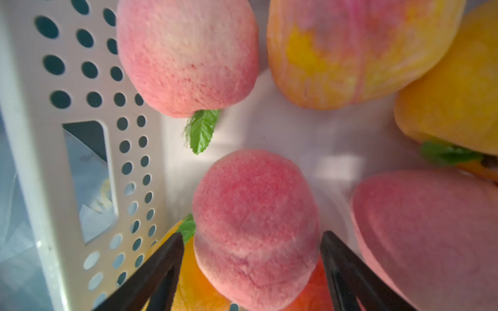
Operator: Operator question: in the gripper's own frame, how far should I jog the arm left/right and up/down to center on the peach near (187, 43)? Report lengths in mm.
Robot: Move 26 mm left and 91 mm up.
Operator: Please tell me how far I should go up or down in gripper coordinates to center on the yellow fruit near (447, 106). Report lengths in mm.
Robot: It's 69 mm up.
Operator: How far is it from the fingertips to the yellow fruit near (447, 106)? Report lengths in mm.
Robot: My estimate: 107 mm.
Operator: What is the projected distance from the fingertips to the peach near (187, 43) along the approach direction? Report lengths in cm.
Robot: 1.7 cm or so.
